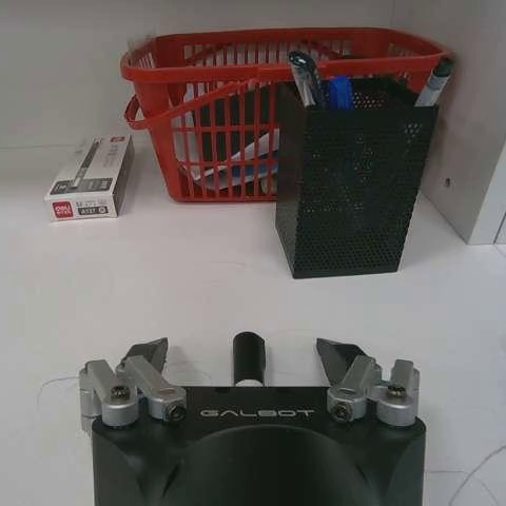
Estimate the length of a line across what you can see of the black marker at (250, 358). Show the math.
Physical size ≈ 1.6 cm
Edges: (233, 358), (266, 358)
Apparent size = 266 - 233 = 33 px
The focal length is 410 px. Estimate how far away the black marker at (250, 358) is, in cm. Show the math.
Distance from the camera = focal length · physical size / apparent size = 410 · 1.6 / 33 = 19.9 cm
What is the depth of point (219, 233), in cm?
32.6
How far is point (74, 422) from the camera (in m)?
0.195
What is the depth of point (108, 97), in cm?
46.8
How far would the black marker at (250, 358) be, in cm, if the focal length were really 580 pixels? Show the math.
Distance from the camera = focal length · physical size / apparent size = 580 · 1.6 / 33 = 28.1 cm
